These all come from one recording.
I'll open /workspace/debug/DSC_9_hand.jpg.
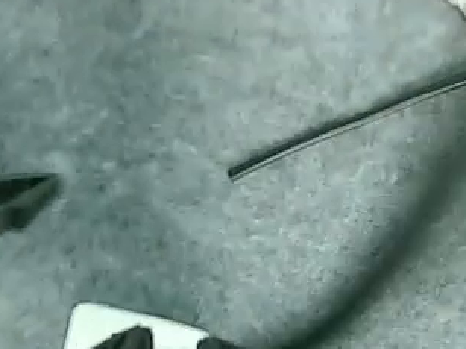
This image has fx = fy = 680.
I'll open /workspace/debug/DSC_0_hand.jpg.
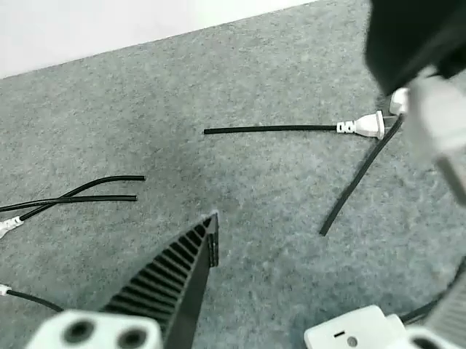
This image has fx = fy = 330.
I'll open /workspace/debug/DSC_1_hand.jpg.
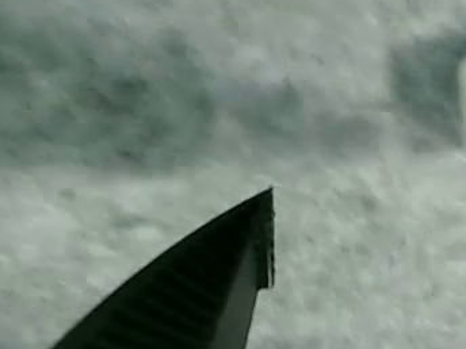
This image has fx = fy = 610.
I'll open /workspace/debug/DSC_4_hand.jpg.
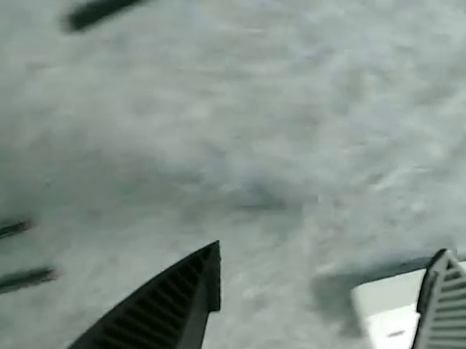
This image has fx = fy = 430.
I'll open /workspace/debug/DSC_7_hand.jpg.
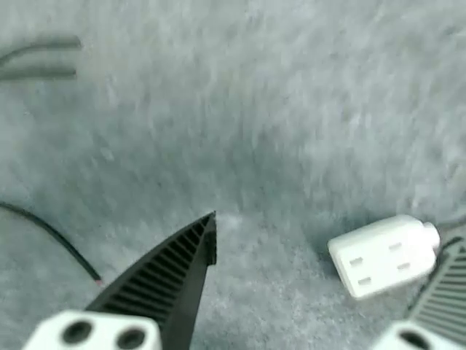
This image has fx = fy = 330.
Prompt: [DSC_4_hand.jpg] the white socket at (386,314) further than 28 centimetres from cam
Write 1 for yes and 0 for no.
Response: 0

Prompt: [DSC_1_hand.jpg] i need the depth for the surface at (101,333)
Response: 9.1 centimetres.

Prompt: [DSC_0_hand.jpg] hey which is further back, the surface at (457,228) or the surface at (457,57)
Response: The surface at (457,228).

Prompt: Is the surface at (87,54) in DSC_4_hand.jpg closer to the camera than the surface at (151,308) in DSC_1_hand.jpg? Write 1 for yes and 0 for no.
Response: 0

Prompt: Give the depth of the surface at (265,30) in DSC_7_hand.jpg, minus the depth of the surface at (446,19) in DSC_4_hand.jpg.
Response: 7.3 centimetres.

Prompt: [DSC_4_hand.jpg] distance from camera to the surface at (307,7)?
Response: 13.0 centimetres.

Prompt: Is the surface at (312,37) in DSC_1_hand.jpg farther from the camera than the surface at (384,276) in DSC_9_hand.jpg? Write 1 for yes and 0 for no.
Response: 0

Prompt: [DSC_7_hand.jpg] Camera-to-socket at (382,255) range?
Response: 17.1 centimetres.

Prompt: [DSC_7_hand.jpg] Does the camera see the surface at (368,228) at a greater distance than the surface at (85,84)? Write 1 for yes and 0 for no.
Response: 0

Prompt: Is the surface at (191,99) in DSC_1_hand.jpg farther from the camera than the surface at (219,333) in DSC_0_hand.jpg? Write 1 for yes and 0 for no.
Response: 0

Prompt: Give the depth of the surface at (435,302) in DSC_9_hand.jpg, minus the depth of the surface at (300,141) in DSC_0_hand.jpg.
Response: -4.7 centimetres.

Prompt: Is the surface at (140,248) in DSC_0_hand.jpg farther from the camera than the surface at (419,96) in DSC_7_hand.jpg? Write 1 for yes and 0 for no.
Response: 1

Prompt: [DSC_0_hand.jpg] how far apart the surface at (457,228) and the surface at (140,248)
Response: 22.6 centimetres.

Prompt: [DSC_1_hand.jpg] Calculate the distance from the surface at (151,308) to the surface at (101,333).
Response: 0.8 centimetres.

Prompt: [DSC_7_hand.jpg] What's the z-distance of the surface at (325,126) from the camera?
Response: 19.5 centimetres.

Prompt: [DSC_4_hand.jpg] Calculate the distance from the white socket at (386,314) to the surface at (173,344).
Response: 9.7 centimetres.

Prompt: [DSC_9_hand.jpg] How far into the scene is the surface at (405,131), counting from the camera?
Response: 24.9 centimetres.

